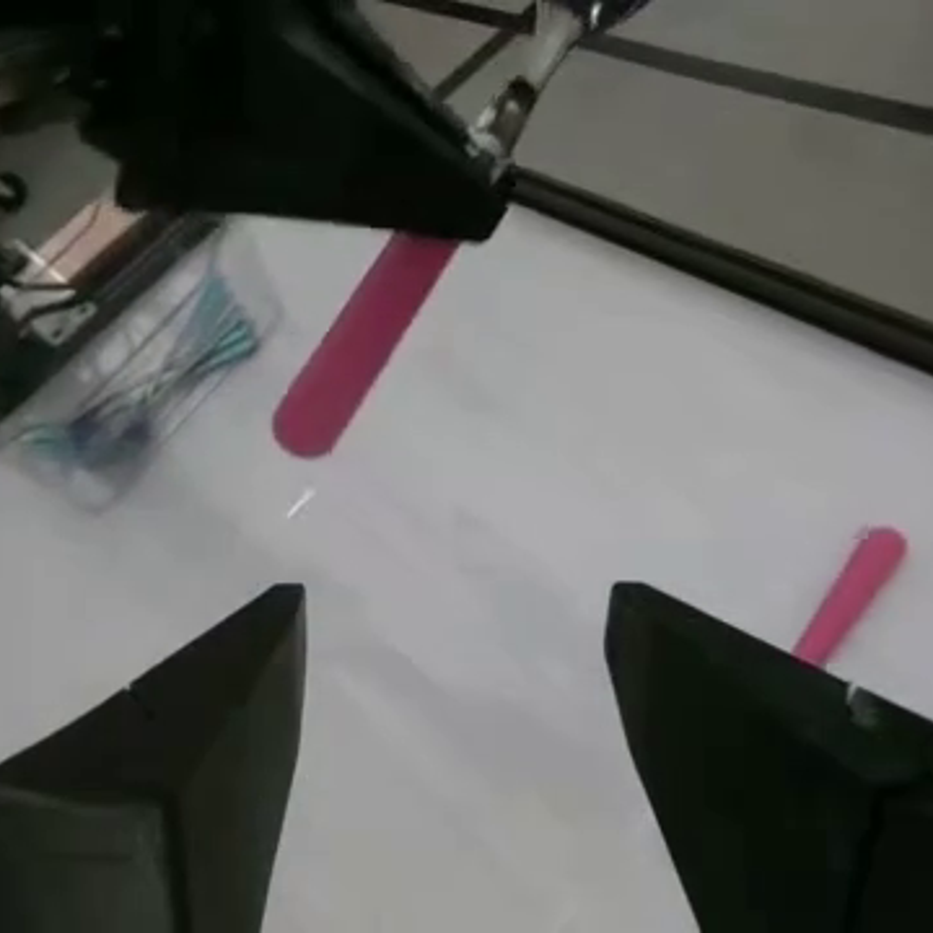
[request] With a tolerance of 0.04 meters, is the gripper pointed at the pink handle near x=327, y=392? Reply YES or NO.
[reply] YES
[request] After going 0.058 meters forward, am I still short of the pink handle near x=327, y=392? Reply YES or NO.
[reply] YES
